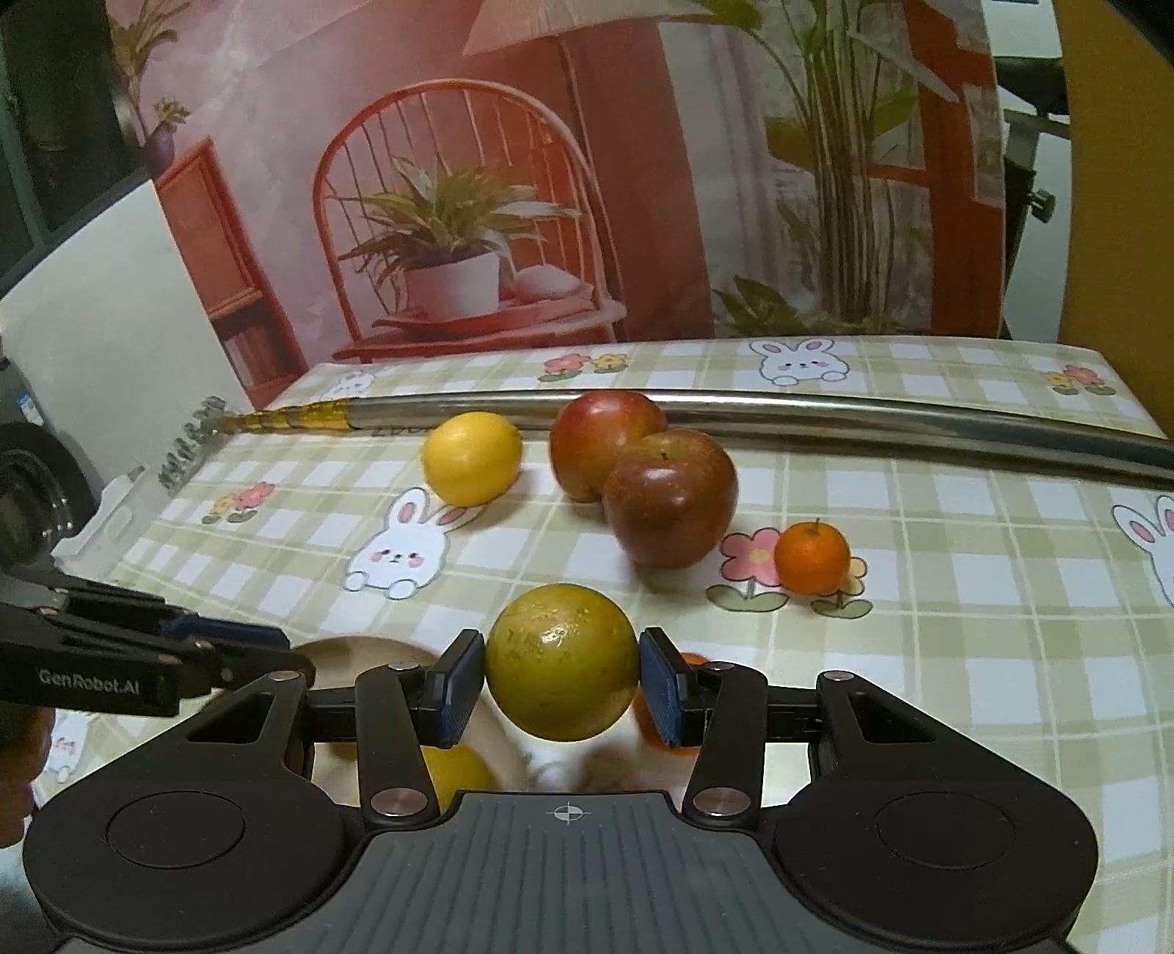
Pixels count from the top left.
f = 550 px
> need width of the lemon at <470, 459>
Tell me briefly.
The real-world width of the lemon at <470, 459> is close to 2.4 inches.
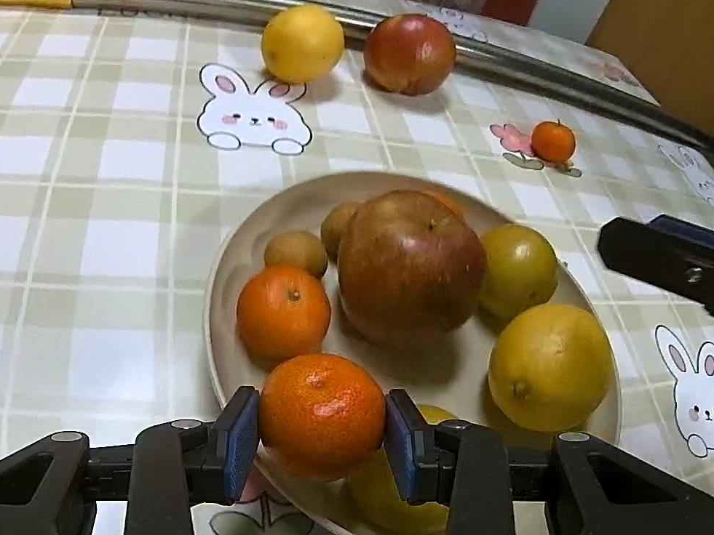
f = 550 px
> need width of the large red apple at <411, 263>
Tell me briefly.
The real-world width of the large red apple at <411, 263> is close to 2.3 inches.
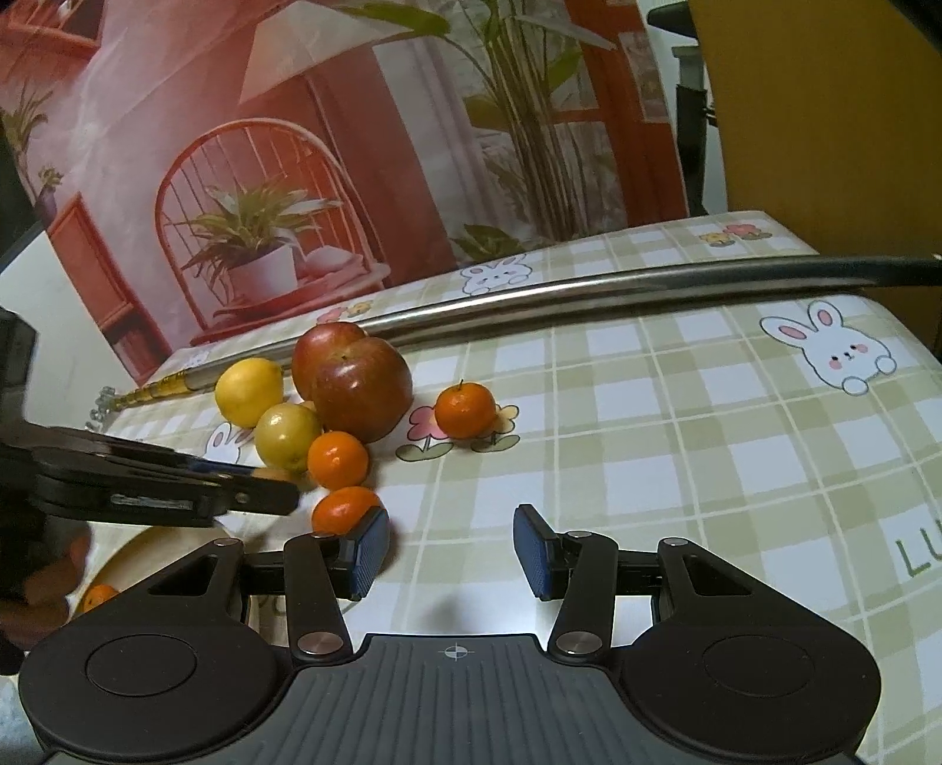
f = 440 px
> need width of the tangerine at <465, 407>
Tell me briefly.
The real-world width of the tangerine at <465, 407> is close to 1.4 inches.
